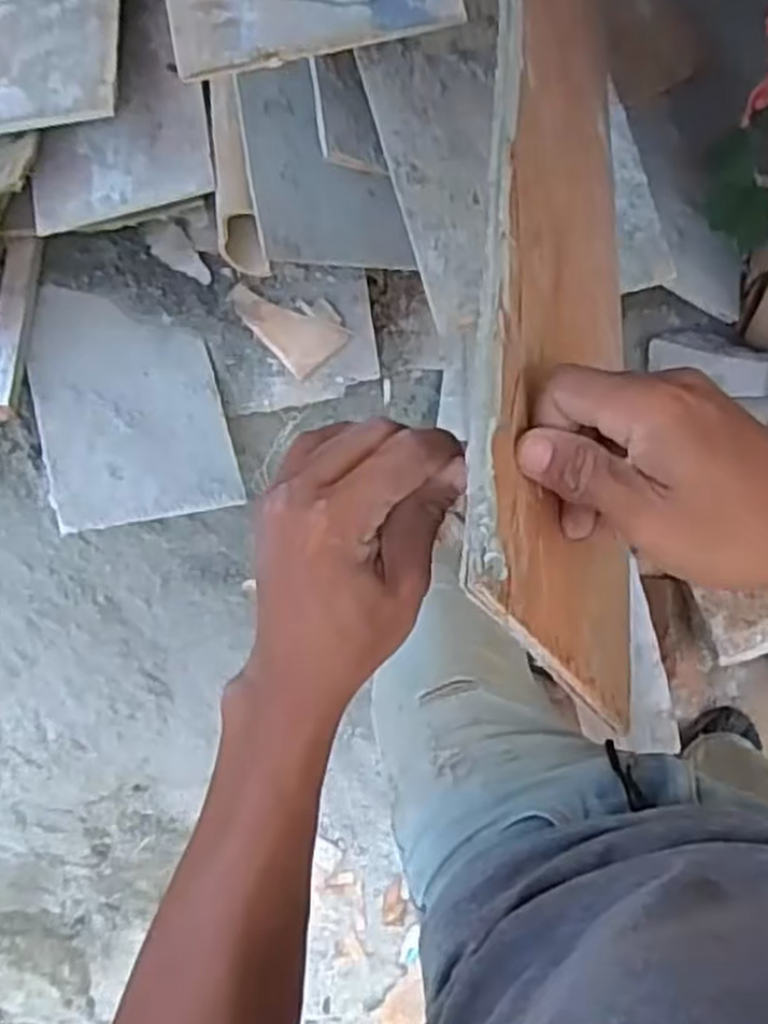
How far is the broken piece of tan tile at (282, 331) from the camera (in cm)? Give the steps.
Edge pixels: (238, 283), (320, 367)
True size ≈ 15.7 cm
Size in pixels = √((320 − 238)² + (367 − 283)²) = 117 px
Focal length ≈ 850 px
Distance from the camera = focal length × true size ÷ size in pixels = 850 × 15.7 ÷ 117 = 114.1 cm
